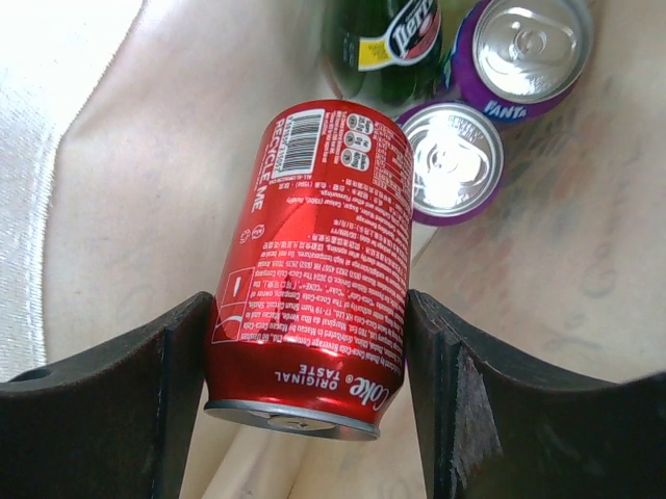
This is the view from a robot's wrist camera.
Input: Which is farther from the spot the photo was taken from, the green bottle @ (x=390, y=42) or the point at (x=233, y=279)?
Output: the green bottle @ (x=390, y=42)
Input: Let me know whether the point at (x=428, y=400) is farther from the camera than 26 cm. (yes/no)
Output: no
Input: Identify the one closer to the camera: the point at (x=255, y=390) or the point at (x=365, y=225).
Output: the point at (x=255, y=390)
Input: Checking: how far is the point at (x=281, y=333) from my camera right now?
Output: approximately 10.8 cm
Input: Is the point at (x=249, y=216) less than 20 cm from the camera? (yes/no)
Output: yes
Input: For this image, determine the depth of the point at (x=641, y=229).
Output: approximately 12.0 cm
Input: I'm wondering how far the green bottle @ (x=390, y=42) is from the point at (x=281, y=333).
Output: approximately 14.9 cm
Input: The point at (x=641, y=229) from the point at (x=233, y=279), distance?
Output: approximately 12.3 cm
